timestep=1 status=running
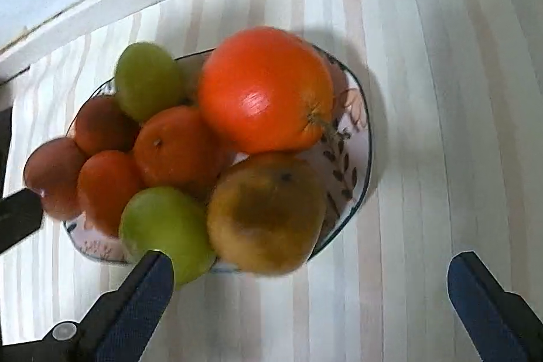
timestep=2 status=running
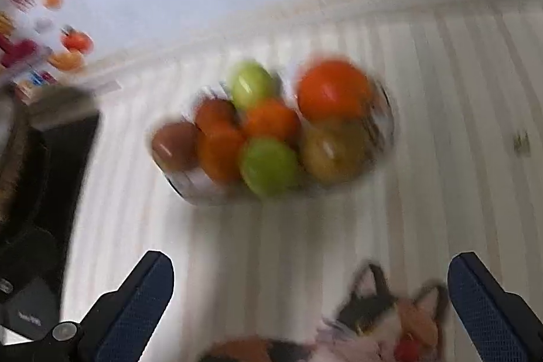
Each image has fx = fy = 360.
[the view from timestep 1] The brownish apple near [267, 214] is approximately 5.8 centimeters in width.
